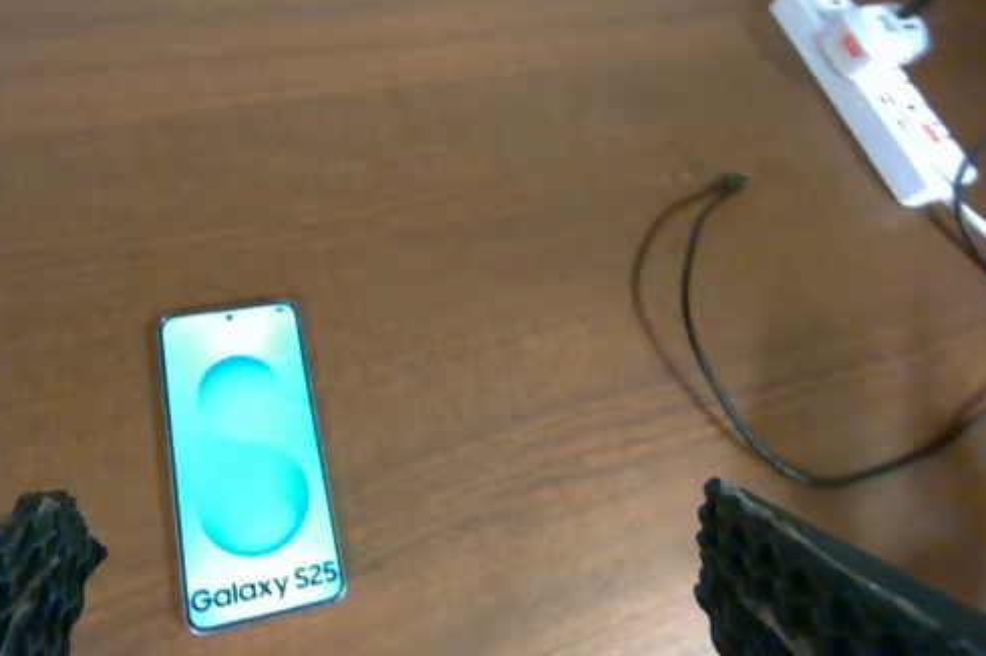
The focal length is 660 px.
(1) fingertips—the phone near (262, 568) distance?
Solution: 0.223 m
